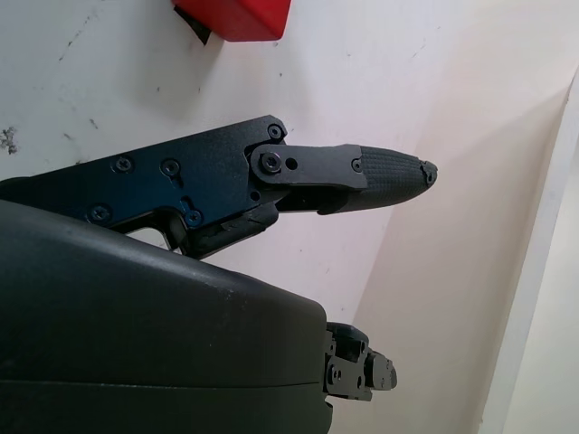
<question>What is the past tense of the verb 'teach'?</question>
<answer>Taught</answer>
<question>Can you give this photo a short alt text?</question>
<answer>Black gripper fingers reach over a scuffed white surface, with part of a red object at the top.</answer>
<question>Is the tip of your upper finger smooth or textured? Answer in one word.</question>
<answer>Textured</answer>
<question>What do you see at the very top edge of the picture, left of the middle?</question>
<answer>Part of a red, block-like object</answer>
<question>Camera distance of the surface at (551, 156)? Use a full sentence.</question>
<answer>The surface at (551, 156) appears at a camera distance of 541 millimetres.</answer>
